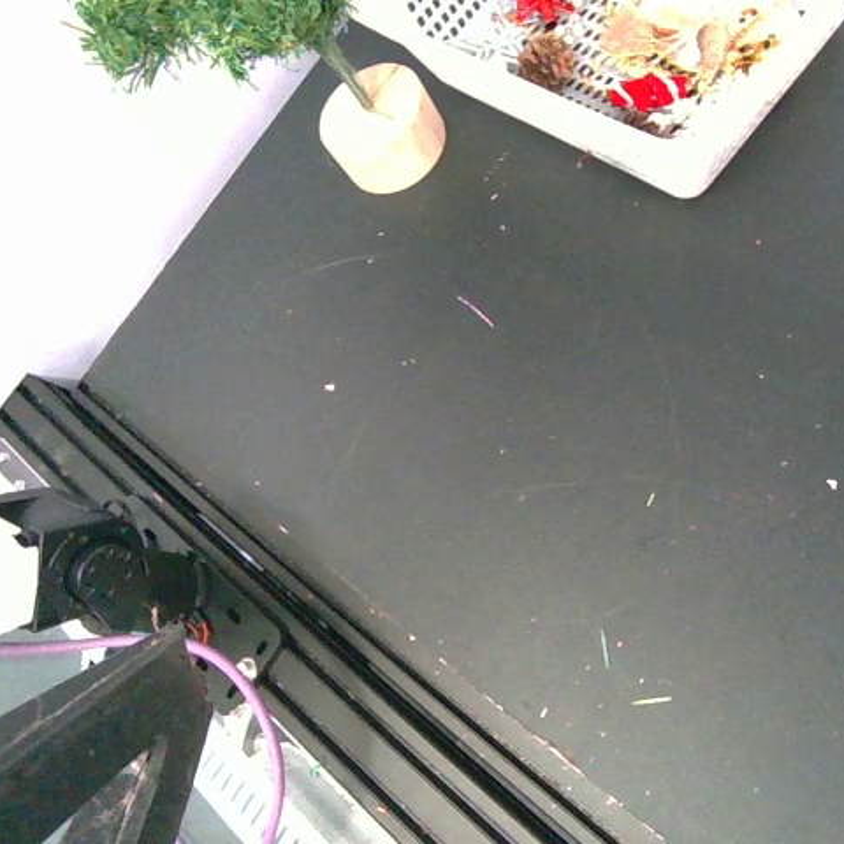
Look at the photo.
I need the approach-axis distance from the fingertips to the basket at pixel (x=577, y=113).

39.6 centimetres

Before grasping the basket, what lateral and vertical alignment move is needed?

3.2 centimetres right; 5.9 centimetres up

